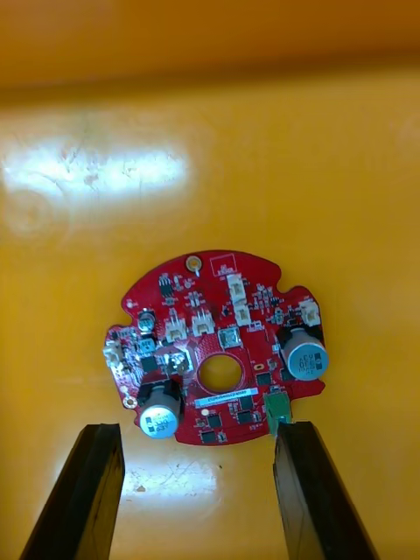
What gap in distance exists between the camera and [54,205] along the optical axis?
149mm

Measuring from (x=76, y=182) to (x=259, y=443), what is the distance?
0.14 m

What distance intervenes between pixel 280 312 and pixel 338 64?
105 mm

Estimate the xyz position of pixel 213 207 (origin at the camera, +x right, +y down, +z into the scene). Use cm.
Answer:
(0.5, -2.7, 14.7)

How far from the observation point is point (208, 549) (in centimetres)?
16.3

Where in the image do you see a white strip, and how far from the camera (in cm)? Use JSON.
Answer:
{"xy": [226, 398], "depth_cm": 15.1}

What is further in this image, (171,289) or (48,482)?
(48,482)

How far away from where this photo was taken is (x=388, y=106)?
0.14 meters

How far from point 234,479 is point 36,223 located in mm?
148

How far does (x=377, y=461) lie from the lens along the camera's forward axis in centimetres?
15.6

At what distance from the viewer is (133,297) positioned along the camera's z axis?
14.2cm

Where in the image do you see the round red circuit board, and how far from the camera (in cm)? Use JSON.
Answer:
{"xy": [214, 350], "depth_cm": 14.5}

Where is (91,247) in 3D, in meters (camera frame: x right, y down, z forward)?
(-0.048, -0.011, 0.151)

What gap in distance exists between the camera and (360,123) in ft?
0.47

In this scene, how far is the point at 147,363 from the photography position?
0.15 meters

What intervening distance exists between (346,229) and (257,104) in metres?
0.07

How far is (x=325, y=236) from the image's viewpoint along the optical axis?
147 millimetres
